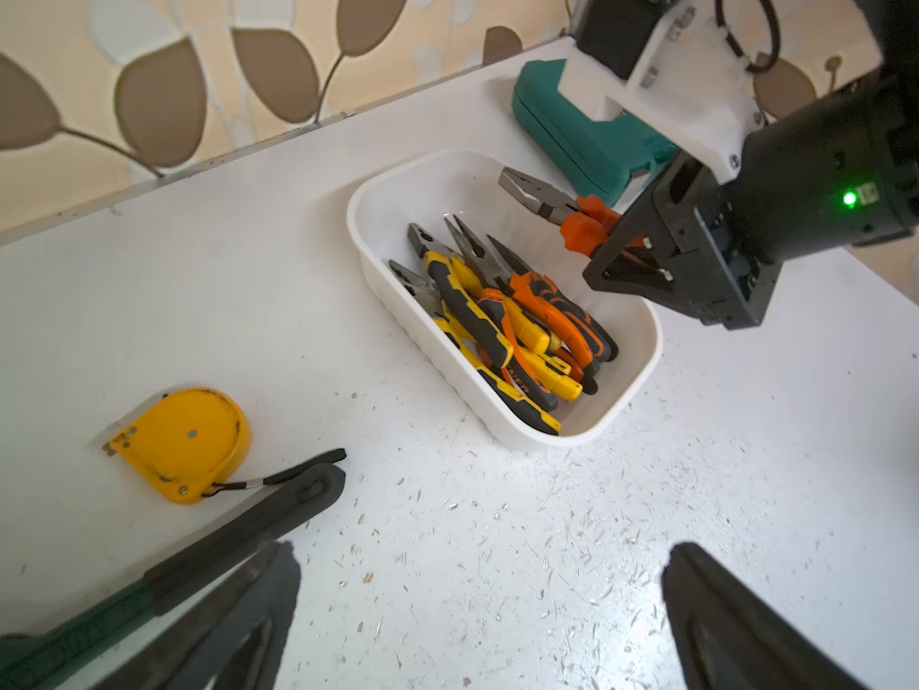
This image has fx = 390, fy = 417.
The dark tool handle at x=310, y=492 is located 7 in from the end effector's fingertips.
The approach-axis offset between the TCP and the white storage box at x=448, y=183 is 13 in.
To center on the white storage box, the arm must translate left.
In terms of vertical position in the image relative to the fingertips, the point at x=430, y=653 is further down.
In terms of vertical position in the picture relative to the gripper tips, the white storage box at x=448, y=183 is further up.
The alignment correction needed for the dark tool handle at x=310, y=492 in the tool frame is 4 in left and 4 in down.
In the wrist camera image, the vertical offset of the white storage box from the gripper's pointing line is 2 in up.
